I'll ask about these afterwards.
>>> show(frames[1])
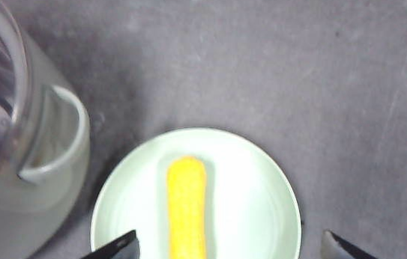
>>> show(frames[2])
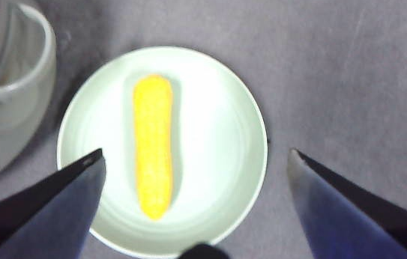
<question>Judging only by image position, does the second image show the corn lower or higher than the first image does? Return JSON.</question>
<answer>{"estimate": "higher"}</answer>
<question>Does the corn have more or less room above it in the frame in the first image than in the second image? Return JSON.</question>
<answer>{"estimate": "more"}</answer>
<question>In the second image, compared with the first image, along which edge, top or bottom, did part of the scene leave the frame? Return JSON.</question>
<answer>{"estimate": "top"}</answer>
